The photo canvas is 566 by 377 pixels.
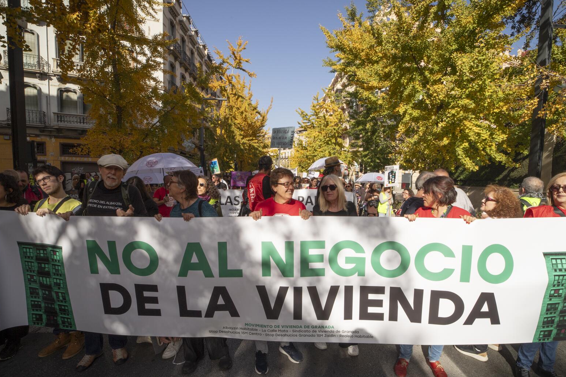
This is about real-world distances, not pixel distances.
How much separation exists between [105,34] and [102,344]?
5927 millimetres

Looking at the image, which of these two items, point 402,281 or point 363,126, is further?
point 363,126

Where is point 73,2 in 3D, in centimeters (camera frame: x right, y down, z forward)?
(-358, -318, 570)

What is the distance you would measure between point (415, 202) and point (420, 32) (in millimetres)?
7545

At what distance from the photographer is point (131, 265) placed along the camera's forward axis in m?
2.96

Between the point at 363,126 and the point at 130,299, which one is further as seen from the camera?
the point at 363,126

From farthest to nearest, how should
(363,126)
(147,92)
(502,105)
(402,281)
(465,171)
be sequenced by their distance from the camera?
(363,126) > (465,171) > (147,92) > (502,105) > (402,281)

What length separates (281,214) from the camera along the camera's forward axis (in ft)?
10.5

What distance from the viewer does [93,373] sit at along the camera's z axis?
121 inches

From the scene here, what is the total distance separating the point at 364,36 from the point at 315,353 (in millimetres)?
11892

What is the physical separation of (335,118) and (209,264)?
1049 inches

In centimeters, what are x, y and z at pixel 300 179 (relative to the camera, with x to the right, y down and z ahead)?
(124, -64, 2247)

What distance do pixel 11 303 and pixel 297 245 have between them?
2798 millimetres

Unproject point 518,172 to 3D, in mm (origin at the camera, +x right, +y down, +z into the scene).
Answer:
(11073, -722, 14886)

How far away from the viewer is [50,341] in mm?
3707

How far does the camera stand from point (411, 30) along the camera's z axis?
9482 millimetres

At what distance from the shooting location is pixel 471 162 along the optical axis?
31.9 ft

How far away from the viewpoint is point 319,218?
281 cm

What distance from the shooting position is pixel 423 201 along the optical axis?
151 inches

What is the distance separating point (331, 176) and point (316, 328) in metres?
1.54

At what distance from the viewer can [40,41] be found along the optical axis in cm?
2141

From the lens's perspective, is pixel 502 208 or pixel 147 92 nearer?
pixel 502 208

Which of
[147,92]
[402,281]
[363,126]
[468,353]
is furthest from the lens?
[363,126]
